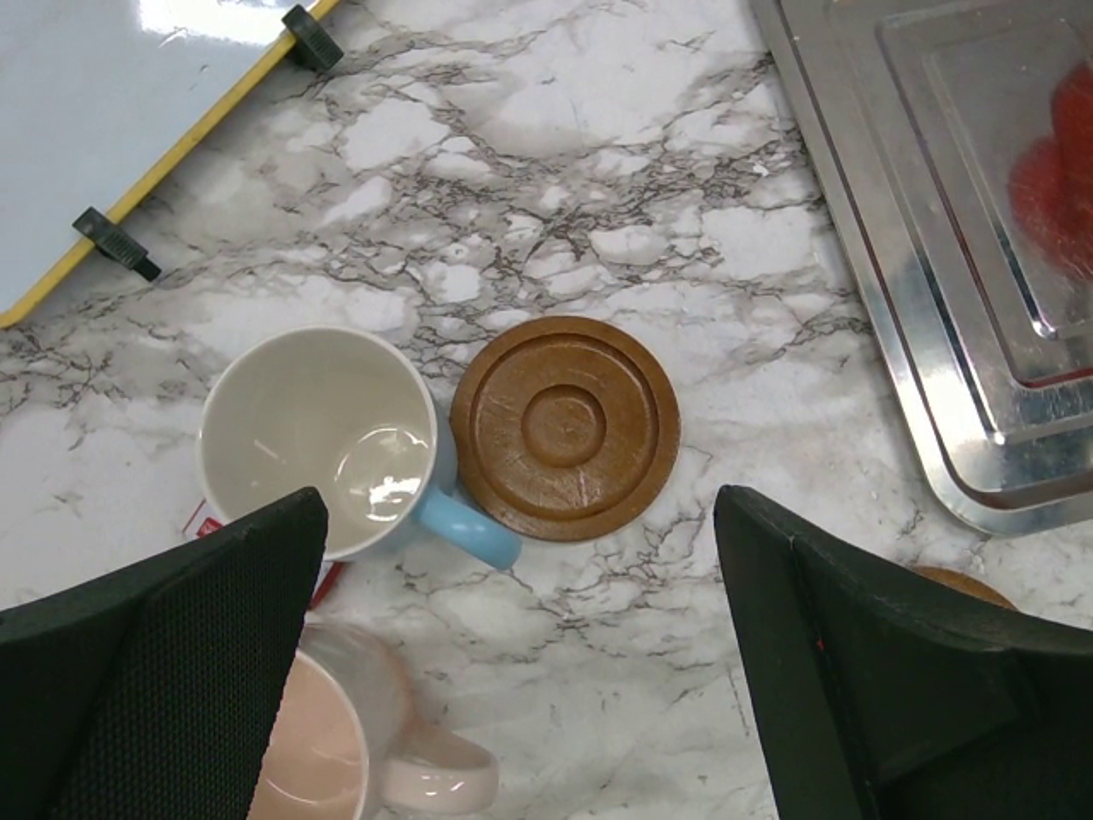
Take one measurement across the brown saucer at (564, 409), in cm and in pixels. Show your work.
True size ≈ 10.7 cm
Edge pixels: (565, 318), (565, 540)
Size in pixels = 540 - 318 = 222 px
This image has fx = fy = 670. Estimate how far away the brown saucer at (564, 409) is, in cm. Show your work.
Distance from the camera = focal length * true size / size in pixels = 670 * 10.7 / 222 = 32.3 cm
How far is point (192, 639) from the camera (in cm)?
9.3
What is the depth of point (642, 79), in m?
0.370
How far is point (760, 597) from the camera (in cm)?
11.9
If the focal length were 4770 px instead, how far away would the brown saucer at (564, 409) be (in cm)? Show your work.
Distance from the camera = focal length * true size / size in pixels = 4770 * 10.7 / 222 = 229.9 cm
